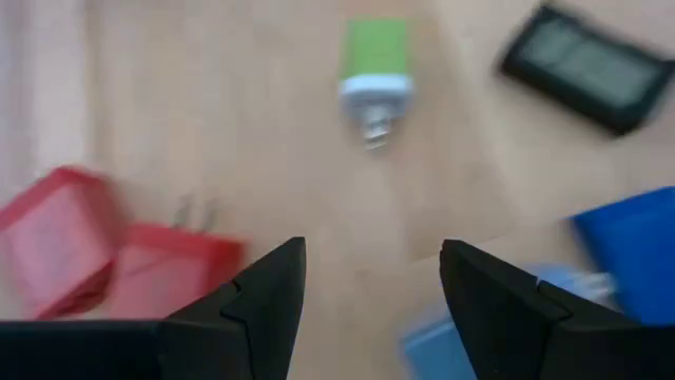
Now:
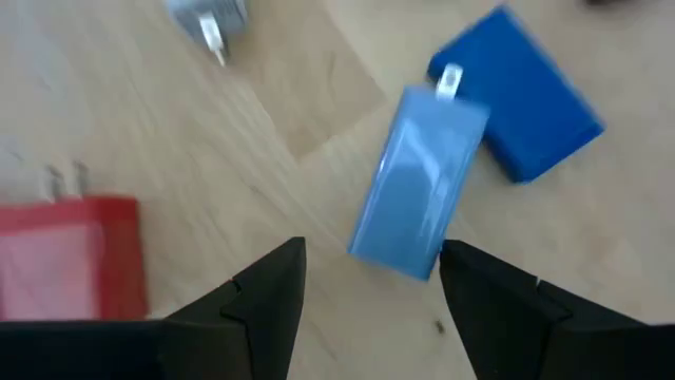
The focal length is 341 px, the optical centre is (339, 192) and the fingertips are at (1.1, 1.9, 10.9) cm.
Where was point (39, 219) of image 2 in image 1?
[164, 241]
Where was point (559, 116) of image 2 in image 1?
out of view
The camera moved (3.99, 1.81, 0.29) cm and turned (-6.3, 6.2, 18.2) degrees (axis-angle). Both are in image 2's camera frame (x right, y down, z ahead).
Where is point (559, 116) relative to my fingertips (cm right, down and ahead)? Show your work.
In image 1: out of view, so can't triangulate
Estimated depth ≈ 12.5 cm
Right of the camera = (x - centre x) × depth / focal length = (559 - 339) × 12.5 / 341 = 8.1 cm
Down from the camera = (y - centre y) × depth / focal length = (116 - 192) × 12.5 / 341 = -2.8 cm
Offset = (right, down, depth) - fingertips = (8.1, -2.8, 12.5) - (1.1, 1.9, 10.9) = (7.0, -4.7, 1.6) cm
Would the fingertips close on that exact spot? no
